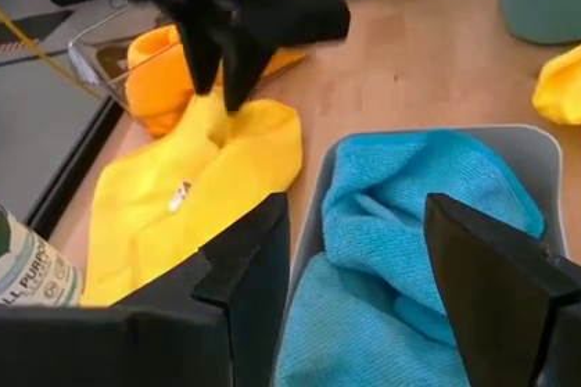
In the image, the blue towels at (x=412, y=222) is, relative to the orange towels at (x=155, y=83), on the right.
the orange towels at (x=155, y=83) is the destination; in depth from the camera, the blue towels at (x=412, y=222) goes farther
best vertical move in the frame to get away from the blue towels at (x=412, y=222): up
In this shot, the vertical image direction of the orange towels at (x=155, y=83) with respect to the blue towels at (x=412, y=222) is up.
